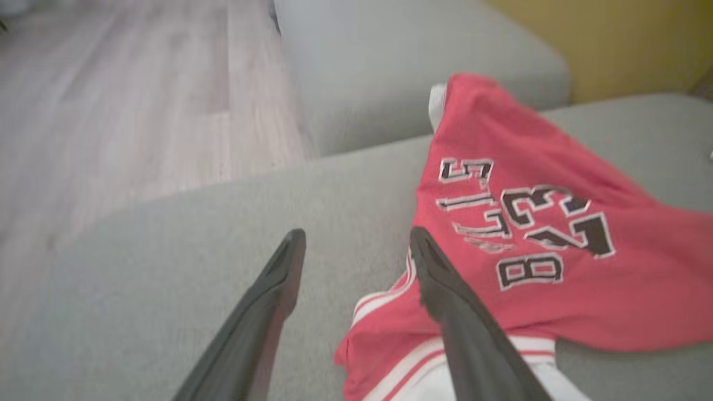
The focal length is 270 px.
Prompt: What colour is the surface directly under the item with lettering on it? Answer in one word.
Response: Grey

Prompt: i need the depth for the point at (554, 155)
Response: Roughly 10.5 inches

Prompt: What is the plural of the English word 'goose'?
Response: Geese

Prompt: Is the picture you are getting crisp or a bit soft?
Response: The picture is a bit soft and hazy, with the background blurrier than the middle.

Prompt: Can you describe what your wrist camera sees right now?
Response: A red garment with white trim and dark, white-outlined lettering lies on a grey padded surface, with two dark gripper fingers reaching in from the bottom edge. Behind it are another grey cushion-like block and a patch of yellow at the top right. A pale wood-look floor shows at the top left.

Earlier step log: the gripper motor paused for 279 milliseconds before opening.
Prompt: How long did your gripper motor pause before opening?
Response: It paused for 279 milliseconds.

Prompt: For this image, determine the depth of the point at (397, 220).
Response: Roughly 10.9 inches

